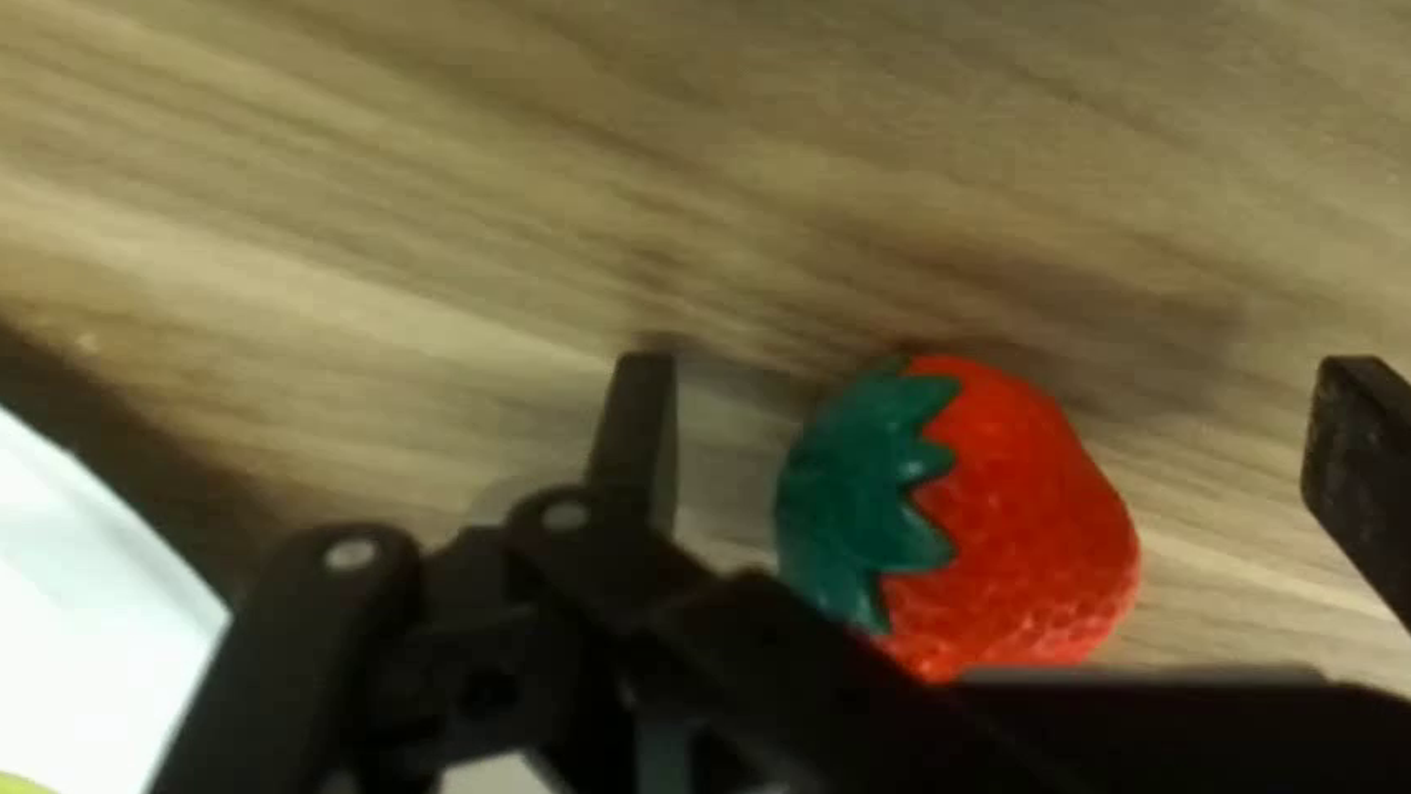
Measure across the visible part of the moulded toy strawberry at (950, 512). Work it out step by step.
True size ≈ 4.4 cm
Edges: (814, 420), (1114, 624)
Size in pixels = √((1114 − 814)² + (624 − 420)²) = 363 px
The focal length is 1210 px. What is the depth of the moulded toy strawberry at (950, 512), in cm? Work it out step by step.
Distance = focal length × true size / size in pixels = 1210 × 4.4 / 363 = 14.7 cm
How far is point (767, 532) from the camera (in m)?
0.186
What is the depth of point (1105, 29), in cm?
15.1
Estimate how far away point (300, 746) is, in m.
0.086
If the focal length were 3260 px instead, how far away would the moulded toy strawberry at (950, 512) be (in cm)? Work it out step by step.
Distance = focal length × true size / size in pixels = 3260 × 4.4 / 363 = 39.5 cm
